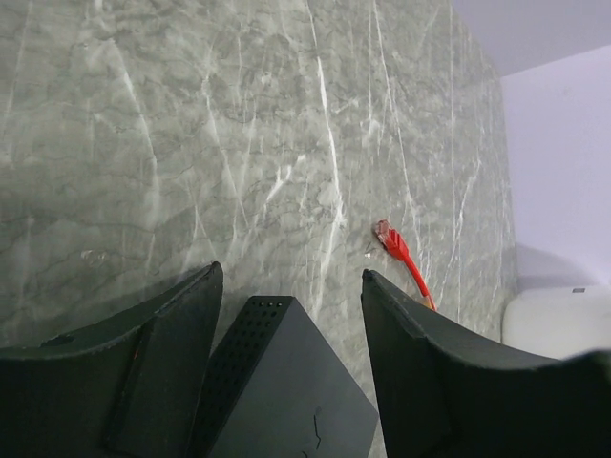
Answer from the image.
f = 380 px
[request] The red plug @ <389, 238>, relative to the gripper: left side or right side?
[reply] Right.
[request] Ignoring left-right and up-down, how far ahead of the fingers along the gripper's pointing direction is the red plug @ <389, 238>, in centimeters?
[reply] Roughly 9.2 cm.
